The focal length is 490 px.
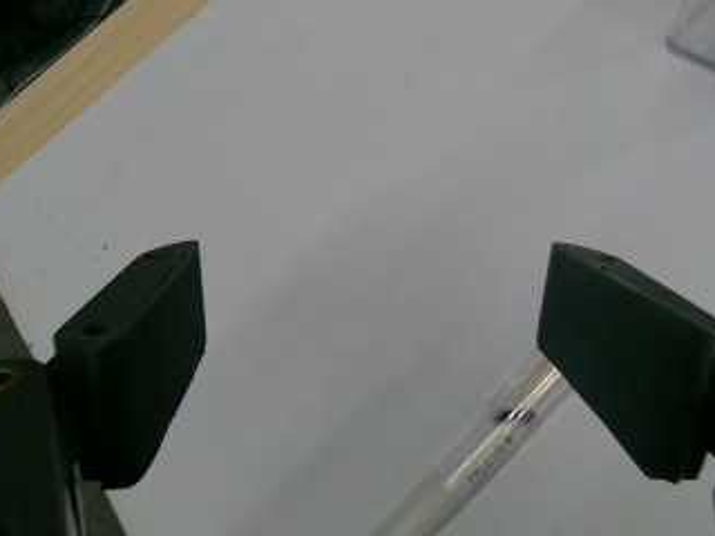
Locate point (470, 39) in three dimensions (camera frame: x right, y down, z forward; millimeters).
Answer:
(61, -124, 264)

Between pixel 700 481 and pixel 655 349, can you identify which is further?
pixel 700 481

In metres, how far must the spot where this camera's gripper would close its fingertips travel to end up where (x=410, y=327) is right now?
0.108

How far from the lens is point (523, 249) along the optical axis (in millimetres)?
217

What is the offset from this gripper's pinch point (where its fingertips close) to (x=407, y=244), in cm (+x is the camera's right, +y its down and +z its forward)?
(1.7, -1.3, 11.8)

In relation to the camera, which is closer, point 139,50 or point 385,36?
point 385,36

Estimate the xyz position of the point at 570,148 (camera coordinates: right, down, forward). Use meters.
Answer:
(0.099, -0.056, 0.229)

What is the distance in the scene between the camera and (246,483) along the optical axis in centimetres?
20.6

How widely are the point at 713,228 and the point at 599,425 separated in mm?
95

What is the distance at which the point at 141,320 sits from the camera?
0.075 metres

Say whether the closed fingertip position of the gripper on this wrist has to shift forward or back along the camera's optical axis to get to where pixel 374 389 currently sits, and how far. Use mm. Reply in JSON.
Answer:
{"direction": "forward", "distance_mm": 97}

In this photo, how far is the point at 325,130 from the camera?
263 millimetres

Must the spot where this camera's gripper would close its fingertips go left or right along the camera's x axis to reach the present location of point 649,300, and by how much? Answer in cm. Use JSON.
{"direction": "right", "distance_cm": 4.1}

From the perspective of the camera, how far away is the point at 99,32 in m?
0.370

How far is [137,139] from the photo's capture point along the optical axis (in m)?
0.292

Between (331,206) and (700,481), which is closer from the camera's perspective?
(700,481)

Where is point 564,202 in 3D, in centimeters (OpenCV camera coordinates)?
(9.3, -3.0, 22.1)

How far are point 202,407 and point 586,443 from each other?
0.534 feet

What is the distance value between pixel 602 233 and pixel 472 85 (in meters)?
0.101

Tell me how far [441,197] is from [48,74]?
0.330 m

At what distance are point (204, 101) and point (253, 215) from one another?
0.090m

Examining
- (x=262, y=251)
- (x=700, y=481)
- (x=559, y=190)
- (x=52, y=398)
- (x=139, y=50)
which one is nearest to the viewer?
(x=52, y=398)

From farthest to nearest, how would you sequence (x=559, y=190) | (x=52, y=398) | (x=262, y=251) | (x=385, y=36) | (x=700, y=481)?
(x=385, y=36) > (x=262, y=251) > (x=559, y=190) > (x=700, y=481) > (x=52, y=398)

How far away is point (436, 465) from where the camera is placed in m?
0.193

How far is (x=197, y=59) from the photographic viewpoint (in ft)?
1.000

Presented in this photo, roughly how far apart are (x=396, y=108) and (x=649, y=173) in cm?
12.3

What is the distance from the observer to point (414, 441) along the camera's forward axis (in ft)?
0.650
